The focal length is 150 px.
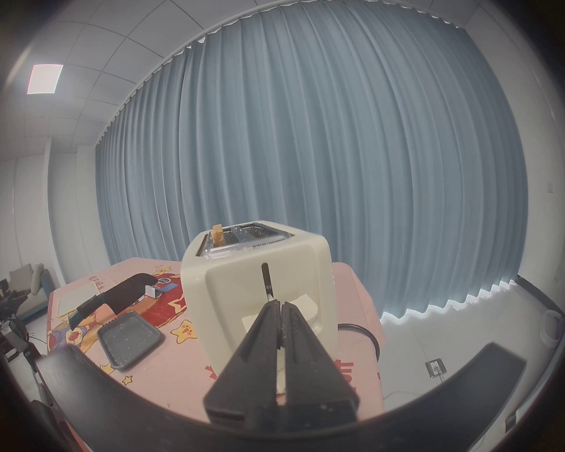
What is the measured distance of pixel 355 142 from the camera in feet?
2.552

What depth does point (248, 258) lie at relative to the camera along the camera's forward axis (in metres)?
0.097

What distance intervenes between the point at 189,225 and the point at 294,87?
1.257 m

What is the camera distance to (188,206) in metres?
1.087

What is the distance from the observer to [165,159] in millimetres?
1101

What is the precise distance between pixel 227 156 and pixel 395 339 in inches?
68.93

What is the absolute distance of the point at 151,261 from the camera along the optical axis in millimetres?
613

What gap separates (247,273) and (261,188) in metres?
0.894

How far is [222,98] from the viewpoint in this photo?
875mm

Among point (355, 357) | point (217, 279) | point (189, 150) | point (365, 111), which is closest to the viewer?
point (217, 279)

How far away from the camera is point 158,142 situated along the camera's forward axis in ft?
3.656

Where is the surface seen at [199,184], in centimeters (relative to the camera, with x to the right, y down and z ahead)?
(-64.1, -31.9, 107.9)

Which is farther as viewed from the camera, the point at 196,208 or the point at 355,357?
the point at 196,208

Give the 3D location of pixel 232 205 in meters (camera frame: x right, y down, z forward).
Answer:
(-0.341, -0.137, 1.012)

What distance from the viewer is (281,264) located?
0.105m

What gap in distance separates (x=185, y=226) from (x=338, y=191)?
1201 mm

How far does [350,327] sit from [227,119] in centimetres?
124.4

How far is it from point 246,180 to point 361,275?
987 mm

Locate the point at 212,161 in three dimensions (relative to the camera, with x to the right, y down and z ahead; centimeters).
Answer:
(-51.4, -47.4, 102.5)

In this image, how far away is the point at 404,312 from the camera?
0.886 meters

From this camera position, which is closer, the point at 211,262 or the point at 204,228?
the point at 211,262

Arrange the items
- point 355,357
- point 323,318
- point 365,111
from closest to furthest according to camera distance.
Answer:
point 323,318 < point 355,357 < point 365,111
